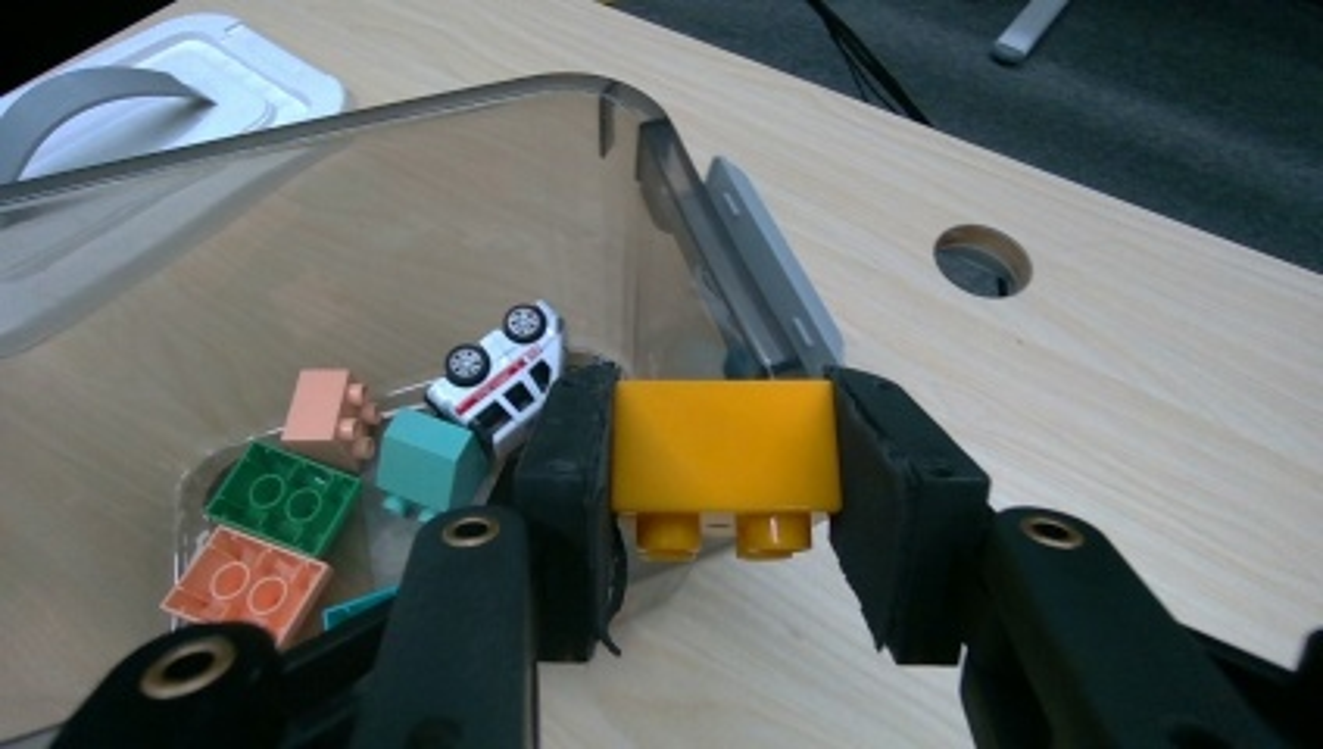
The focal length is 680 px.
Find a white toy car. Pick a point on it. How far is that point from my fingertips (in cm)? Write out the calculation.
Where the fingertips would meet: pixel (713, 413), depth ≈ 11.2 cm
White toy car: pixel (500, 363), depth ≈ 26.1 cm
Forward = object depth - fingertip depth = 26.1 - 11.2 = 14.9 cm
Right of the fingertips ≈ -7.0 cm
Down from the fingertips ≈ -1.0 cm
Total distance = sqrt(forward^2 + right^2 + down^2) = sqrt(14.9^2 + (-7.0)^2 + (-1.0)^2) = 16.5 cm
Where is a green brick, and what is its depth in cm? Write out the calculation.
Position in the image: (285, 494)
Opposite edges: (264, 538), (304, 457)
Size in the image = sqrt((304 - 264)^2 + (538 - 457)^2) = 90 px
True size ≈ 3.2 cm
Distance = focal length * true size / size in the image = 680 * 3.2 / 90 = 24.2 cm
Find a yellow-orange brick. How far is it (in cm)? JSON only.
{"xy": [722, 444], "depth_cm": 9.5}
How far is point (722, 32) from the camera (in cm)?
149.9
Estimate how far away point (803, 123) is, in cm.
40.4
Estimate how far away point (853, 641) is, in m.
0.253
